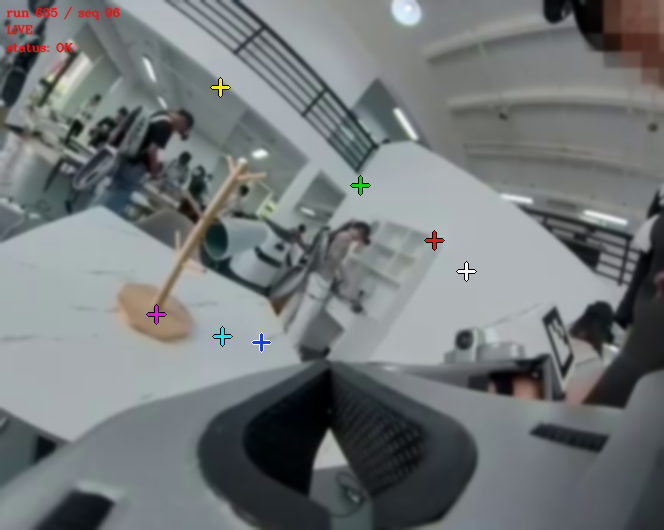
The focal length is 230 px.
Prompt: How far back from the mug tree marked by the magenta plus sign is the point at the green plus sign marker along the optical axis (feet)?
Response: by 11.5 ft

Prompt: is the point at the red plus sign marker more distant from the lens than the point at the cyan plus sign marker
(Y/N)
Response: Y.

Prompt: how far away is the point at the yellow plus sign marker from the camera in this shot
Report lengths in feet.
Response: 8.9 ft from the camera.

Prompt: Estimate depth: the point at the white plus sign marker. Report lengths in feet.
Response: About 6.8 ft from the camera.

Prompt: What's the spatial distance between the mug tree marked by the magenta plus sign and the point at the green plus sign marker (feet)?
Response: Approximately 12.8 ft.

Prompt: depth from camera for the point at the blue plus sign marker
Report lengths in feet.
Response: Depth: 1.9 ft.

